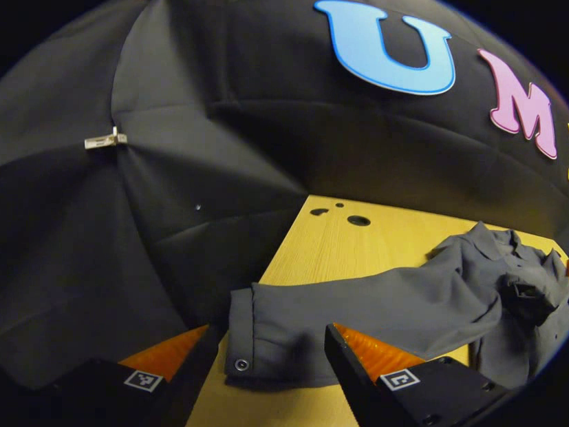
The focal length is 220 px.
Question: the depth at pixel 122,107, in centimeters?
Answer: 34.1 cm

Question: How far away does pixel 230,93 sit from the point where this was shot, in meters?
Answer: 0.433 m

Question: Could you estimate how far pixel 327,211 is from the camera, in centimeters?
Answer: 53.4 cm

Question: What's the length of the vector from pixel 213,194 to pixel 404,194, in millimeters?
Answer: 499 mm

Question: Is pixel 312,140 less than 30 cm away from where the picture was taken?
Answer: no

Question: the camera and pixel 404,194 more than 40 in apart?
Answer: no

